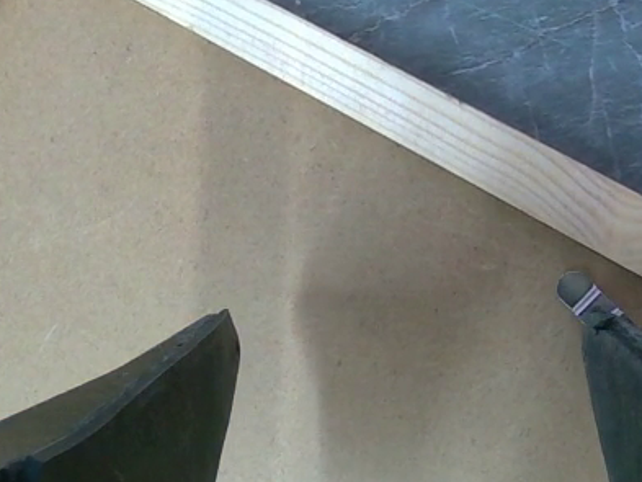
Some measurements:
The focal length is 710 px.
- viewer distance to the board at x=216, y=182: 18.9 cm
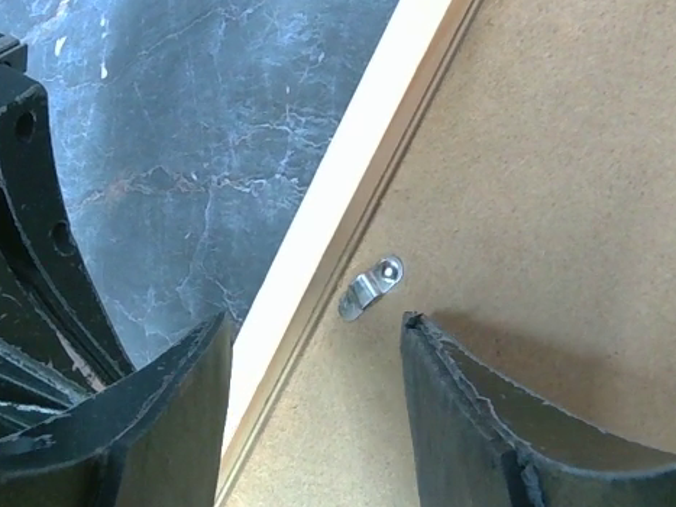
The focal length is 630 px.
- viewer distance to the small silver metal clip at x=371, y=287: 17.6 cm
